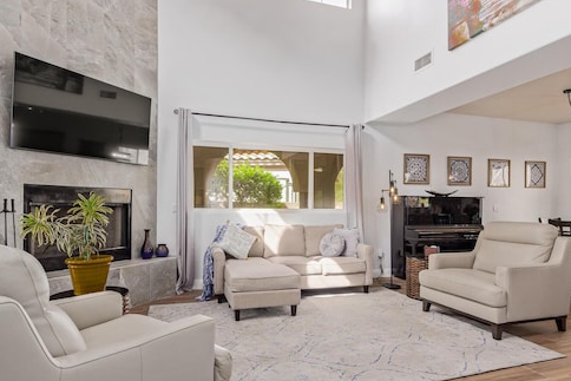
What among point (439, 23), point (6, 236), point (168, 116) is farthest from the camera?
point (168, 116)

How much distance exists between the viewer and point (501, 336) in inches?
129

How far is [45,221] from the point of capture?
9.50 ft

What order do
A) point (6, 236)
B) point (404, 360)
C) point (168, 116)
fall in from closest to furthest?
1. point (404, 360)
2. point (6, 236)
3. point (168, 116)

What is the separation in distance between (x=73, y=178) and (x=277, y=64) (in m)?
3.28

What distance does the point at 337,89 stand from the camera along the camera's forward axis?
6.20 metres

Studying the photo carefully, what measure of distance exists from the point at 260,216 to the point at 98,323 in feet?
11.8

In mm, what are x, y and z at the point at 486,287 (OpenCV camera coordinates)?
(1761, 850, 3349)

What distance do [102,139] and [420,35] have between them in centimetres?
400

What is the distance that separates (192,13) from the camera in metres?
5.52

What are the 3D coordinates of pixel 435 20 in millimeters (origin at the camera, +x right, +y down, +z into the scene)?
(1735, -1953, 4547)

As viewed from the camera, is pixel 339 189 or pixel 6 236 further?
pixel 339 189

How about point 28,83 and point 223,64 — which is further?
point 223,64

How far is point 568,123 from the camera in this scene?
7.52 metres

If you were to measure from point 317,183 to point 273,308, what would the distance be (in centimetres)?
243

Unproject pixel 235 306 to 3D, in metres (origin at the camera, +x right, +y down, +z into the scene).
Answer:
(-0.50, 1.15, 3.79)

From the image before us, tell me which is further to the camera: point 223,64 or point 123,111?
point 223,64

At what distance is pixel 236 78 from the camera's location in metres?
5.70

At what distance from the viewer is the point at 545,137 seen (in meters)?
7.60

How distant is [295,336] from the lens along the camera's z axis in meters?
3.32

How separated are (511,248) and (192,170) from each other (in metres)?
3.93

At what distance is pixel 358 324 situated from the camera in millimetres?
3640

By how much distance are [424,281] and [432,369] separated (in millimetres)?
1527
